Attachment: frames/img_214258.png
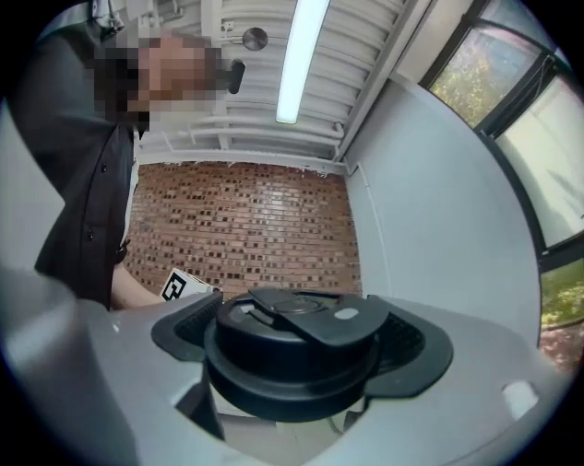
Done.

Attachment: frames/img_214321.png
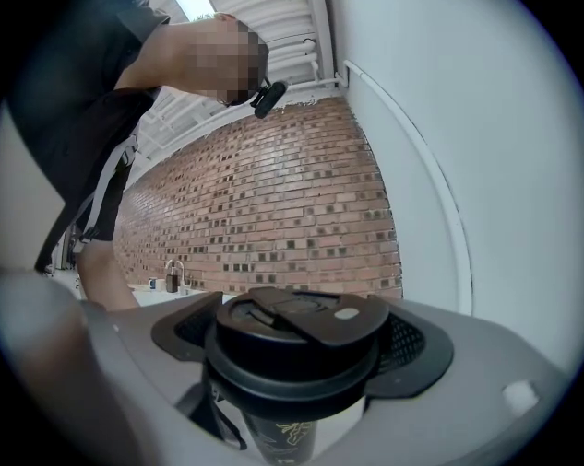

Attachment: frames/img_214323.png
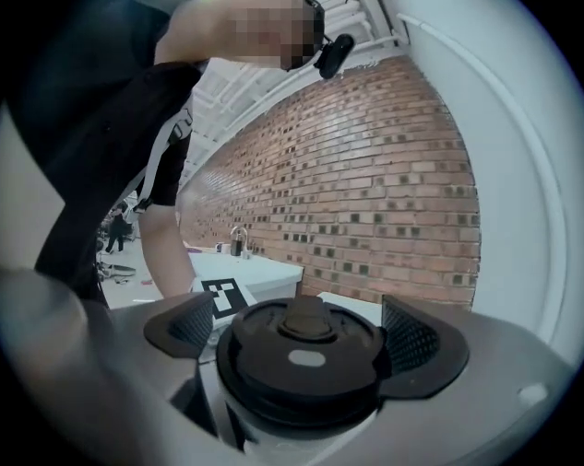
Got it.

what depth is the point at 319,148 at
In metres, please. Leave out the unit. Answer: 0.788
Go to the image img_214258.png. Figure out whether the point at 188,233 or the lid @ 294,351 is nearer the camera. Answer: lid @ 294,351
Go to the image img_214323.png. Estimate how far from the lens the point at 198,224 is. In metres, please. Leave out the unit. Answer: 2.193
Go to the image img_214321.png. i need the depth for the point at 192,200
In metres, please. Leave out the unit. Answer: 1.032
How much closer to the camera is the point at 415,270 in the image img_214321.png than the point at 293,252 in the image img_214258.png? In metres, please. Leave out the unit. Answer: 0.855
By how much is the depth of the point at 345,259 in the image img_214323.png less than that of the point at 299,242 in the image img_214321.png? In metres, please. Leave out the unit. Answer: 0.097
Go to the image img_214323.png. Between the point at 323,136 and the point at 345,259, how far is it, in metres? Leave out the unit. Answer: 0.762
